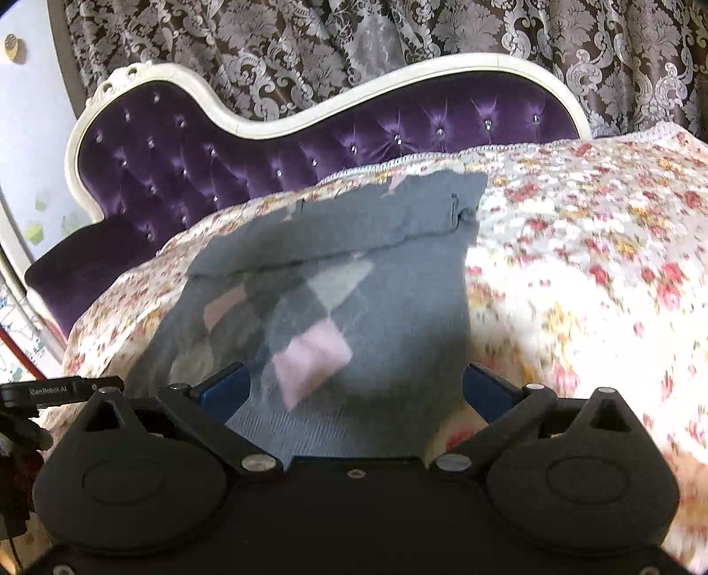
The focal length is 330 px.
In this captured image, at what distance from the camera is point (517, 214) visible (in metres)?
0.328

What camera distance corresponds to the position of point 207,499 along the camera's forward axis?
4.4 centimetres

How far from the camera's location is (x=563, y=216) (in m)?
0.295

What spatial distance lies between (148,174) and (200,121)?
0.192 metres

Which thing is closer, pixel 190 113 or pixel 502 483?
pixel 502 483

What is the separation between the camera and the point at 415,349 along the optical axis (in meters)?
0.209

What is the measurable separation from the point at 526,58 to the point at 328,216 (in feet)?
1.725

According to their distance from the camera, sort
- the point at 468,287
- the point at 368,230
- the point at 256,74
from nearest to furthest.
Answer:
the point at 468,287, the point at 368,230, the point at 256,74

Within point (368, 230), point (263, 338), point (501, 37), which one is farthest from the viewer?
point (501, 37)

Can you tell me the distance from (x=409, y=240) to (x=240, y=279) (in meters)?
0.212

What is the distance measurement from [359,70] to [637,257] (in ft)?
1.999

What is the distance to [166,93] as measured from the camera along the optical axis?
25.12 inches

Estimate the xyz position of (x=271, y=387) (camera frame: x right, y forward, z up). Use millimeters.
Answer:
(-61, 222, -68)

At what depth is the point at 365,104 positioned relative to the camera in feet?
1.950

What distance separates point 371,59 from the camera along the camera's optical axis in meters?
0.555

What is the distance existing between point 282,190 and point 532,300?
63.9cm

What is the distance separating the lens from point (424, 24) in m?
0.508

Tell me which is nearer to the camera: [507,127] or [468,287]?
[468,287]

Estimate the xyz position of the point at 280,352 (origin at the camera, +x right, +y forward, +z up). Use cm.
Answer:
(-6.0, 24.9, -4.7)

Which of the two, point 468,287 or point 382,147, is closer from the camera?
point 468,287

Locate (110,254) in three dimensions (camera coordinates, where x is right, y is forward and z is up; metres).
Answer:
(-0.617, 0.654, 0.094)

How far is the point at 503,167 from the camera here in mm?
447

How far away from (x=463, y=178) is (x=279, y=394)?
0.368m
